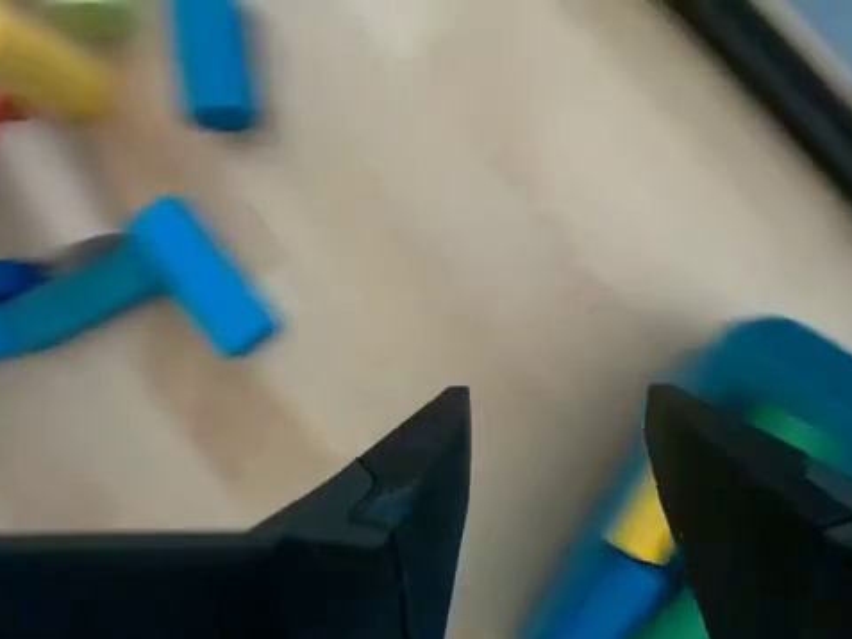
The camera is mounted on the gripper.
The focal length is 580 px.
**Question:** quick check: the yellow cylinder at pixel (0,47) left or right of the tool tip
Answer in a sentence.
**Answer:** For alignment with the yellow cylinder at pixel (0,47), the direction of travel is left.

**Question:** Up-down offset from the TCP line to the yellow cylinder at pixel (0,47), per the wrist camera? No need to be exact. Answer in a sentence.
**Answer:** To line the gripper up with the yellow cylinder at pixel (0,47) in its own frame, it must move 75 millimeters up.

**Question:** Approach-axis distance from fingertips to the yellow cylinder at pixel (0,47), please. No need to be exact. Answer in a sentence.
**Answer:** The approach depth from the fingertips to the yellow cylinder at pixel (0,47) is about 144 millimeters.

